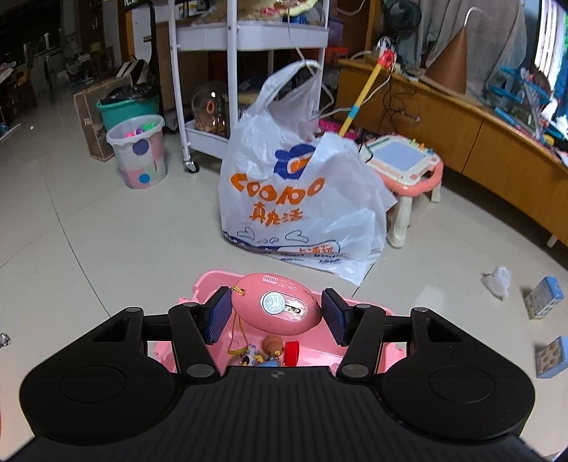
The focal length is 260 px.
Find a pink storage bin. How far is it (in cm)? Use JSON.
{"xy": [206, 281], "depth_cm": 34.1}
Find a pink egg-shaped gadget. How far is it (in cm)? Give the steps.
Position in the image: (275, 307)
Edge pixels: (267, 332), (286, 278)
Size in pixels = √((286 - 267)² + (332 - 278)²) = 57 px
True size ≈ 3.2 cm
Distance = focal length · true size / size in pixels = 260 · 3.2 / 57 = 14.6 cm
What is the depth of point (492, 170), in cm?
62.2
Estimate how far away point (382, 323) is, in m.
0.087
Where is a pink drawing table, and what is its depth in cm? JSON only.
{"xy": [408, 171], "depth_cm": 58.5}
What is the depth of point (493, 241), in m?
0.636
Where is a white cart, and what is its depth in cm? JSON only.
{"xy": [254, 38], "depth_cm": 43.9}
